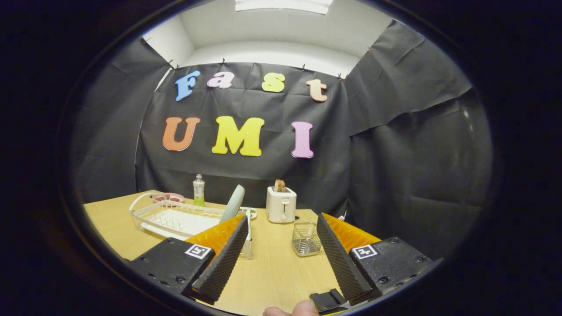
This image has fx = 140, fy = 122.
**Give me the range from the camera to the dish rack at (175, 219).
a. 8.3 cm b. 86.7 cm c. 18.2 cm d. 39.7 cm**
d

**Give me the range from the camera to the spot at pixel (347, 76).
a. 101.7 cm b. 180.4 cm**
a

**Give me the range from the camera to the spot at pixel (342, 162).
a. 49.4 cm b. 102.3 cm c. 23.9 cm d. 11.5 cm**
b

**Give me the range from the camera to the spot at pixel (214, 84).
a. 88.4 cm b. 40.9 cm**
a

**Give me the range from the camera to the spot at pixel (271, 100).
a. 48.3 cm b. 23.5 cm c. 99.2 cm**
c

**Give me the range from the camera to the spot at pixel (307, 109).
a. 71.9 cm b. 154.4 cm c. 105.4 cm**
c

